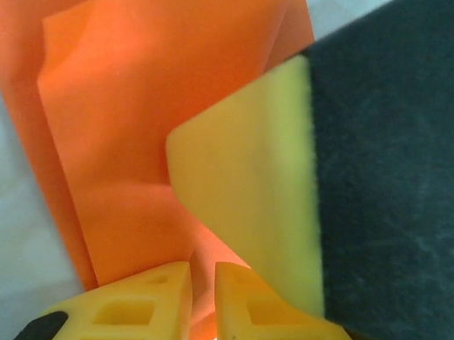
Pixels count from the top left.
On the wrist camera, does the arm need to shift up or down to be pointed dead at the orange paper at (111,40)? Up, toward the orange paper.
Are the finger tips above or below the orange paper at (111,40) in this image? The finger tips appear below the orange paper at (111,40) in the image.
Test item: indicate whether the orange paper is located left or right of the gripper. Left, no doubt.
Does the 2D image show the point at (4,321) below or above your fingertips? The point at (4,321) appears below the fingertips in the 2D image.
